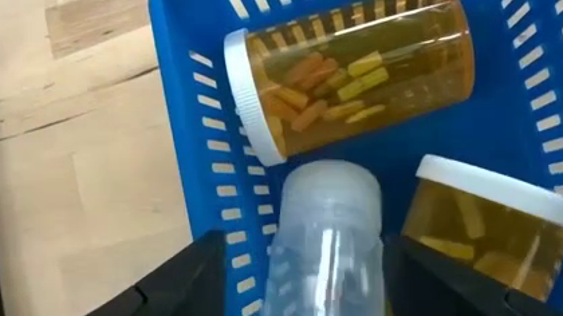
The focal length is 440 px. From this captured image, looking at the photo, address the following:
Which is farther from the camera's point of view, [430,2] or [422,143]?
[422,143]

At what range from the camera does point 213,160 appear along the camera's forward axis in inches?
5.38

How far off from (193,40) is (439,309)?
108mm

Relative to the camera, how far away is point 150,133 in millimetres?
191

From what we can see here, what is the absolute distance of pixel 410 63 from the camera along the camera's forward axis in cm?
14.0

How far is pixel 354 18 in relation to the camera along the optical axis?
0.470 feet

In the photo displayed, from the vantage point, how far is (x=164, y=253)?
0.183 metres

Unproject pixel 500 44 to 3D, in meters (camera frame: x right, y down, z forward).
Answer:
(0.076, -0.039, 0.157)

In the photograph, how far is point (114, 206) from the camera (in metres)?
0.189

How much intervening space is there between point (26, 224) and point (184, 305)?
165mm

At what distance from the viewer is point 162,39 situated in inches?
5.04

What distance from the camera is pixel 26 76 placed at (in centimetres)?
20.4

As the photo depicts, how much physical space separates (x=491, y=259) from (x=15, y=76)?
0.707 feet

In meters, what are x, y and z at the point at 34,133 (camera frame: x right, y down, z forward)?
(-0.117, -0.012, 0.200)

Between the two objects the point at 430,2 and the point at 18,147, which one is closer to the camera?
the point at 430,2

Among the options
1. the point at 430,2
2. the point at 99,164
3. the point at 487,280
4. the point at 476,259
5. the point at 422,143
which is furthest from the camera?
the point at 99,164

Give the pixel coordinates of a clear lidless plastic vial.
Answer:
(323, 271)

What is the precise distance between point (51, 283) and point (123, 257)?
3.8 cm
